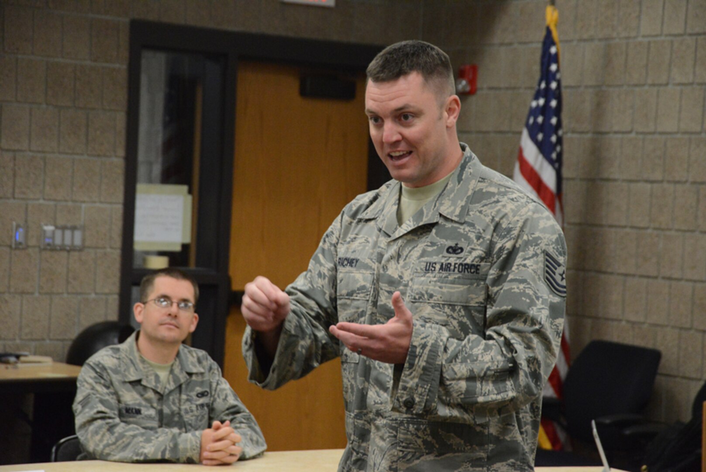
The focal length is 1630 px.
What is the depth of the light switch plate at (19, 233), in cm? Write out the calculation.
Opposite edges: (15, 222), (15, 248)
Actual size ≈ 13.0 cm
Size in pixels = 248 - 222 = 26 px
Depth = focal length · actual size / size in pixels = 1630 · 13.0 / 26 = 815.0 cm
